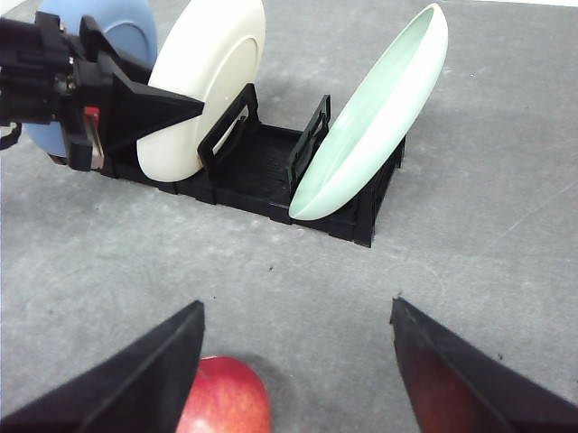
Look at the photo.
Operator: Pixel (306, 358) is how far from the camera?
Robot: 12.6 in.
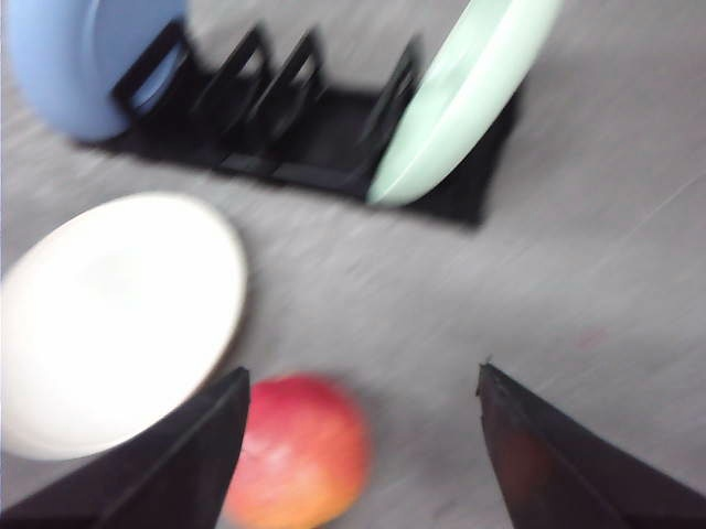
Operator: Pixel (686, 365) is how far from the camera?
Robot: 11.0 in.
